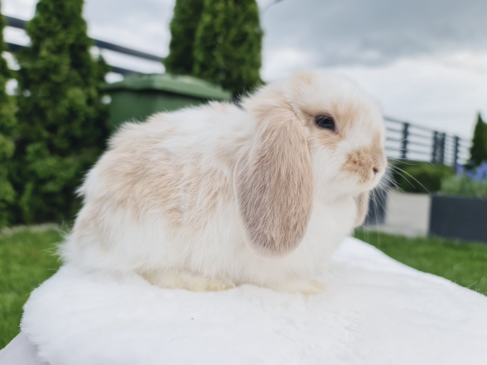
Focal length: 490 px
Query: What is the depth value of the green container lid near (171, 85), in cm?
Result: It's about 247.1 cm away.
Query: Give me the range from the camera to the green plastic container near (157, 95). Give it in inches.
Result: Roughly 99.0 in from the viewpoint.
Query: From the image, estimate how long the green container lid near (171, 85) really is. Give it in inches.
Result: Somewhere around 25.4 in.
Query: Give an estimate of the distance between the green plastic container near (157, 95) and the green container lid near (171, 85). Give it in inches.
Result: Just about 4.0 in.
